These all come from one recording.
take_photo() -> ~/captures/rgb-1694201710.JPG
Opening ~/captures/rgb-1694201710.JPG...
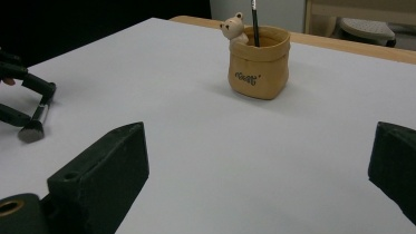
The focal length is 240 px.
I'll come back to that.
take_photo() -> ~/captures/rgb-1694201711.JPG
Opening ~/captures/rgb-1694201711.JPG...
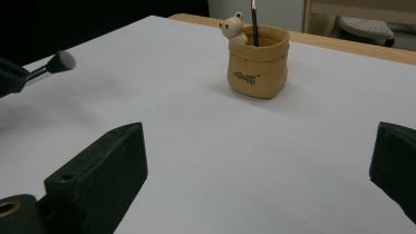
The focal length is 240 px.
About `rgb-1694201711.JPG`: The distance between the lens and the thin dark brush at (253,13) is 33.1 cm.
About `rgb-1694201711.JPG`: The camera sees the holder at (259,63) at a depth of 29.5 cm.
